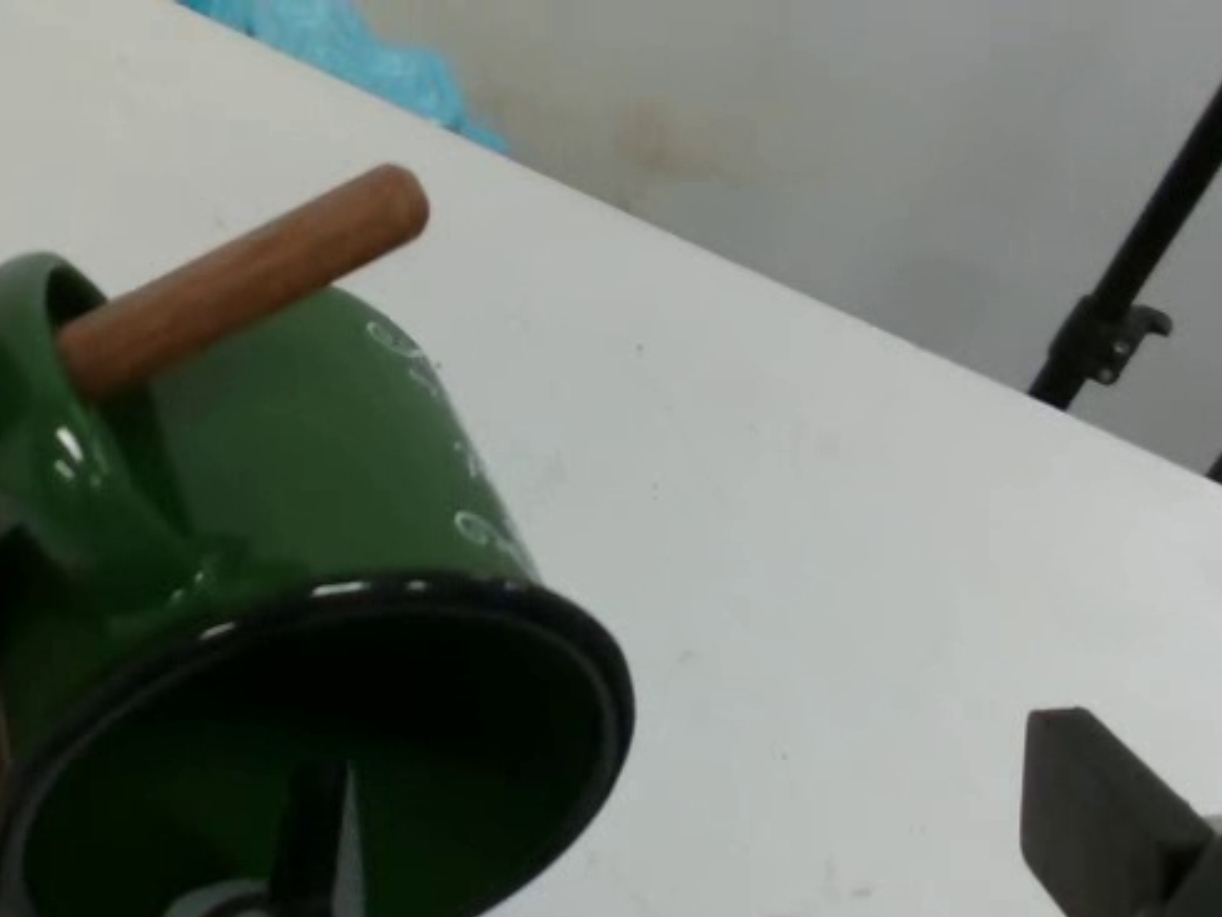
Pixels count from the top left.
Prompt: How much does the slanted peg measure along its longest side in cm? Format: JSON
Response: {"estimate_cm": 4.5}

